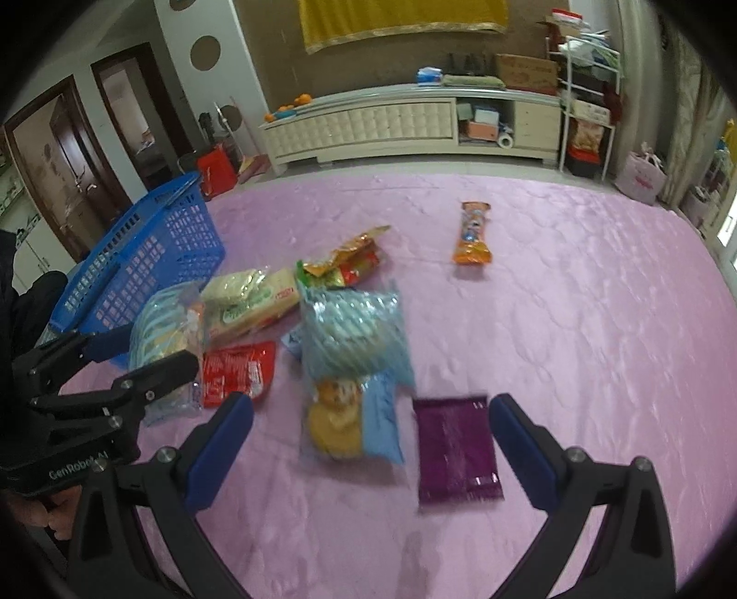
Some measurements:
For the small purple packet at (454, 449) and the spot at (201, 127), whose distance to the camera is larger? spot at (201, 127)
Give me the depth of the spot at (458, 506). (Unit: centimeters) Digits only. 15.6
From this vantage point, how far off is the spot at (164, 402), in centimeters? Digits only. 12.7
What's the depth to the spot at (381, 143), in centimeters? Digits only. 130.5
